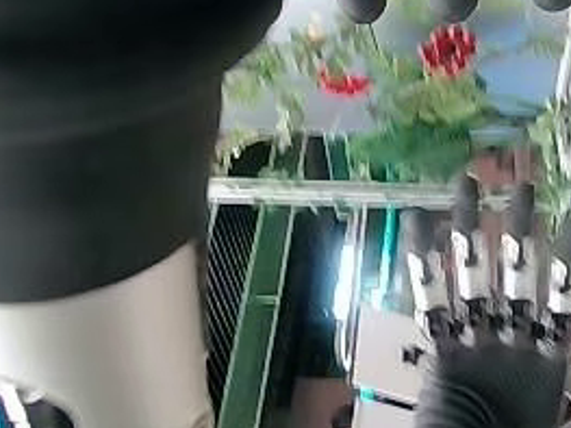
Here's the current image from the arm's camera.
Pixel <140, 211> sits 71 millimeters from the camera.
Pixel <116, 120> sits 60 millimeters from the camera.
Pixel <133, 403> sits 86 millimeters from the camera.
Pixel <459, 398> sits 339 millimeters from the camera.
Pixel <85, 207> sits 67 millimeters from the camera.
